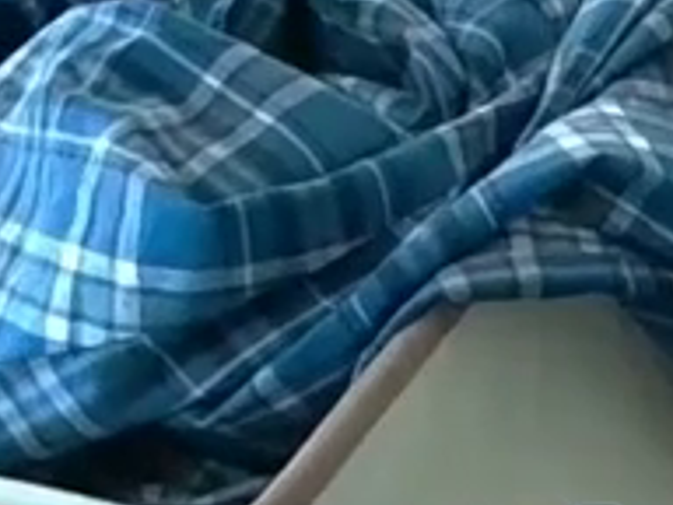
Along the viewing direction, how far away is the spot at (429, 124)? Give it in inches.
12.8 inches.
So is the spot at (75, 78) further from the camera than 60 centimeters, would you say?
No.
